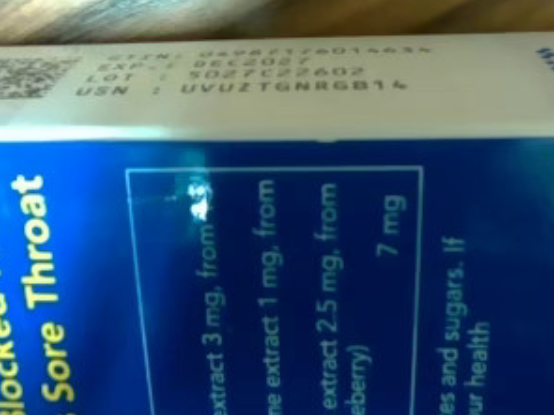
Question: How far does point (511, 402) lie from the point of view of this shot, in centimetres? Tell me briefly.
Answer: Along the camera's viewing axis, point (511, 402) is 5.6 cm out.

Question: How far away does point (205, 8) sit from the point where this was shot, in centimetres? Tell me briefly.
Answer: The distance from the camera to point (205, 8) is 7.1 cm.

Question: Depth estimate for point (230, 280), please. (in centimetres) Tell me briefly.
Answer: The distance between the lens and point (230, 280) is 5.3 cm.

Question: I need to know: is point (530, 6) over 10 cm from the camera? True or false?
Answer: false

